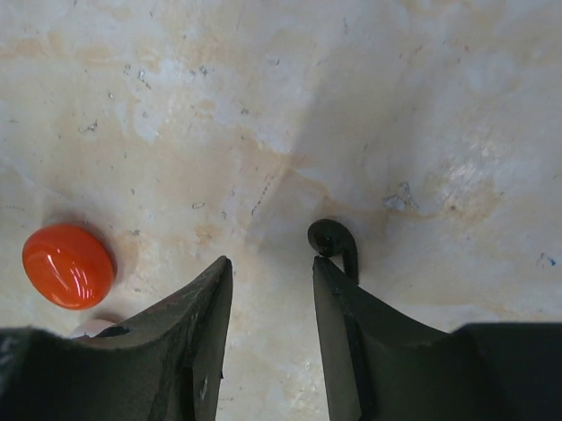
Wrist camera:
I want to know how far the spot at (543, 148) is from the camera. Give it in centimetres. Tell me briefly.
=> Depth: 11.2cm.
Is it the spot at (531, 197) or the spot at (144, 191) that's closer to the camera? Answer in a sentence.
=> The spot at (531, 197) is in front.
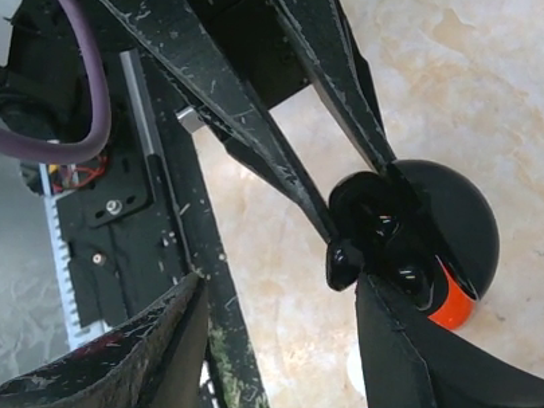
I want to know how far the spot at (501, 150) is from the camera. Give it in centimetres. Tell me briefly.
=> Depth: 38.6cm.
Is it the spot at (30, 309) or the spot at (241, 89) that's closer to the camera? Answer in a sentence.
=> The spot at (241, 89) is in front.
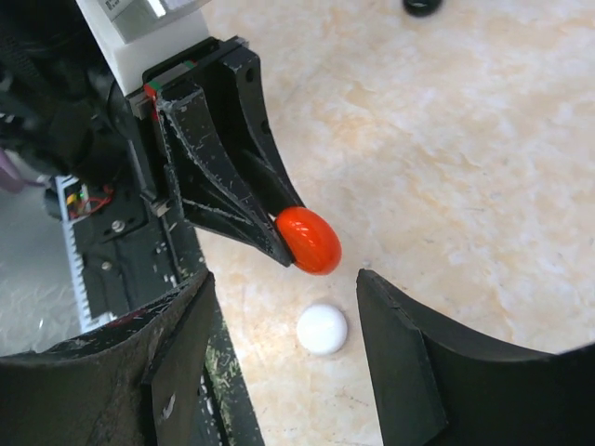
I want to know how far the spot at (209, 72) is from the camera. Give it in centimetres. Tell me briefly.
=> Depth: 18.3cm.
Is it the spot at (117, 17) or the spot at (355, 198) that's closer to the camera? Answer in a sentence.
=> The spot at (117, 17) is in front.
